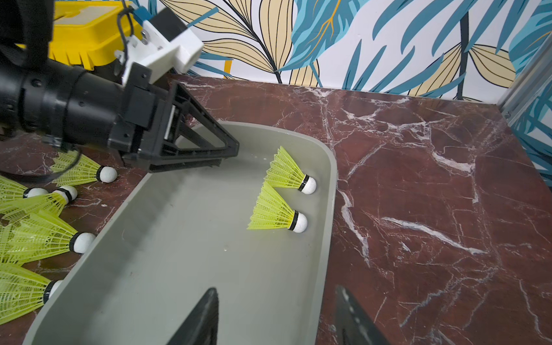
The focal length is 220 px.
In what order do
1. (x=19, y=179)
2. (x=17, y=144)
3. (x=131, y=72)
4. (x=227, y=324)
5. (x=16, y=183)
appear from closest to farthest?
(x=131, y=72)
(x=227, y=324)
(x=16, y=183)
(x=19, y=179)
(x=17, y=144)

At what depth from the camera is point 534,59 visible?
0.435m

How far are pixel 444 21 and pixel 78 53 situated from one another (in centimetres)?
67.7

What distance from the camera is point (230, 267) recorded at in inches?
11.25

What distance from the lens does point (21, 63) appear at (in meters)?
0.151

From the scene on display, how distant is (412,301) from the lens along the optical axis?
257 mm

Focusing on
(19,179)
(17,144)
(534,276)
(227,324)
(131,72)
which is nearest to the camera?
(131,72)

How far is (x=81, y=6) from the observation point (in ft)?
1.443

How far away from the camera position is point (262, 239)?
12.09 inches

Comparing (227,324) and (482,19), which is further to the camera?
(482,19)

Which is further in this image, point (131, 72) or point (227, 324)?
point (227, 324)

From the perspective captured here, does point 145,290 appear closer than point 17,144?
Yes

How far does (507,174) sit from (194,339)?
507 mm

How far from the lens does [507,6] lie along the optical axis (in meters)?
0.401

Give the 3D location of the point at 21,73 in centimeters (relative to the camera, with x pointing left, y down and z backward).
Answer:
(17.4, -6.3, -14.9)

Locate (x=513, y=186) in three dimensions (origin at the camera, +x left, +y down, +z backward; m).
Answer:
(-0.377, 0.021, -0.347)

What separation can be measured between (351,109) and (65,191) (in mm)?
549

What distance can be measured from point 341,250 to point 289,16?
1.550ft

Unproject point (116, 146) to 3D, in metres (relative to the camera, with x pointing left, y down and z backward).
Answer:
(0.115, -0.018, -0.157)

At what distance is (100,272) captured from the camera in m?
0.255

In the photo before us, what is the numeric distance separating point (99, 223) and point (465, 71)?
76.2 centimetres

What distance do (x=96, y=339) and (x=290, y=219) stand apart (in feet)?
0.831

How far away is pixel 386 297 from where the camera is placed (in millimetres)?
260
